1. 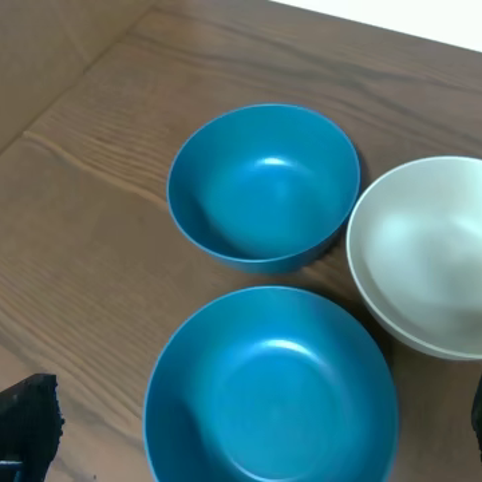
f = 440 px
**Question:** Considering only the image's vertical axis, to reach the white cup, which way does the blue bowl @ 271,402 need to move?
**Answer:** up

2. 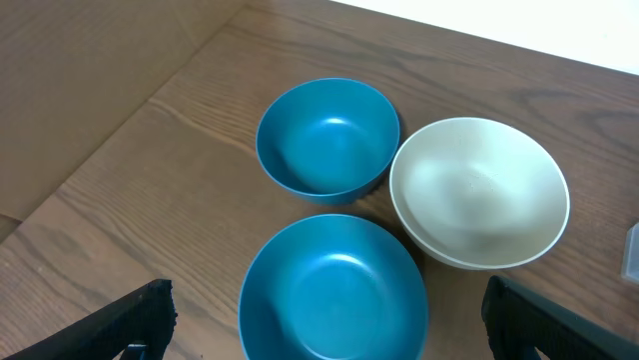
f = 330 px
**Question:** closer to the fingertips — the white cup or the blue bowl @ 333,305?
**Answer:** the blue bowl

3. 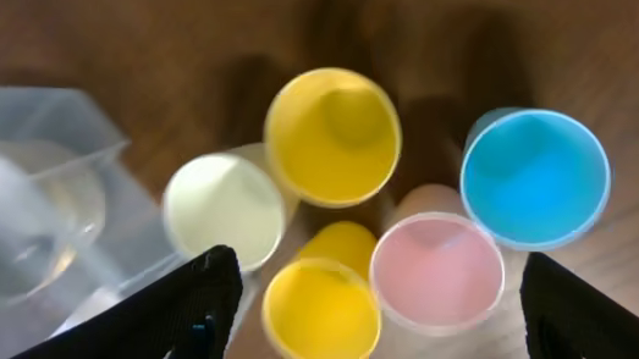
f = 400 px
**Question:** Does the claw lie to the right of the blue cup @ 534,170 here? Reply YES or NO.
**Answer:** NO

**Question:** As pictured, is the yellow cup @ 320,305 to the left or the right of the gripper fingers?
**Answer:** left

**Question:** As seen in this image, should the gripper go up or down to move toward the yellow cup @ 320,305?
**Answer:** down

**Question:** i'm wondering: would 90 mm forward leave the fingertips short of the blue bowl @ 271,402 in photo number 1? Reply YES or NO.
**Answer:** YES

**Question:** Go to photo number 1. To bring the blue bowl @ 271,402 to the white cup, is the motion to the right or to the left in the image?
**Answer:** right

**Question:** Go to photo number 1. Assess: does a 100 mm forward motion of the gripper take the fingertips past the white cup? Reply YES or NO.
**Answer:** NO

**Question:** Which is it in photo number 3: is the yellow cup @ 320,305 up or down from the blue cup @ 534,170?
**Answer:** down

